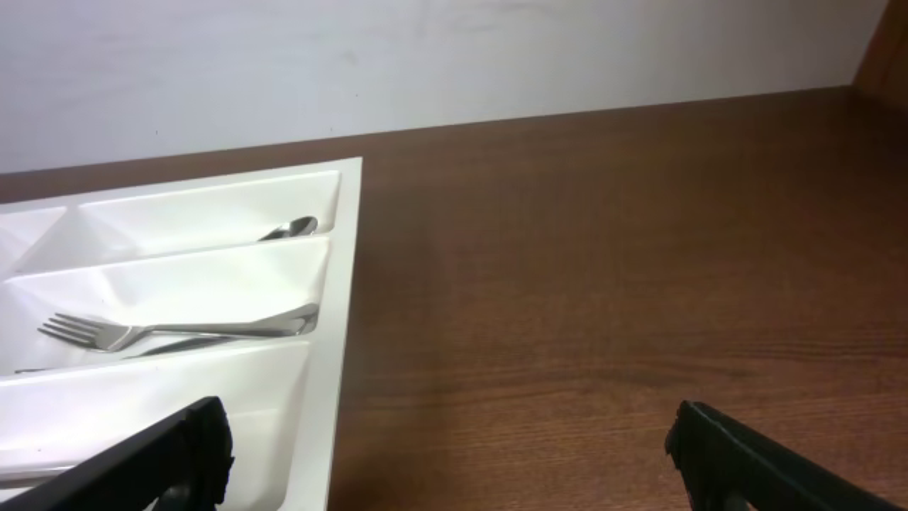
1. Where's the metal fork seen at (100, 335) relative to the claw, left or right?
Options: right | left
left
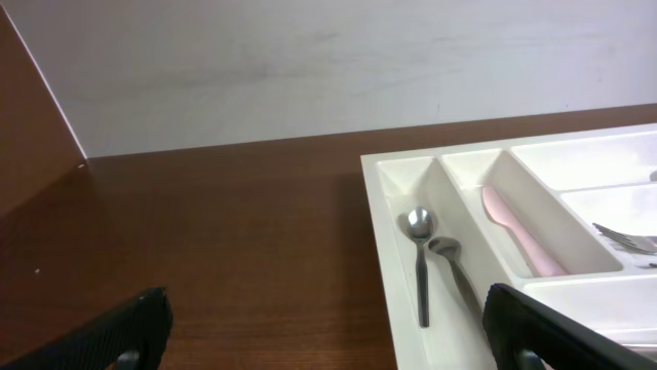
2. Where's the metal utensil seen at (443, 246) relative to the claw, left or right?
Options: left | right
right
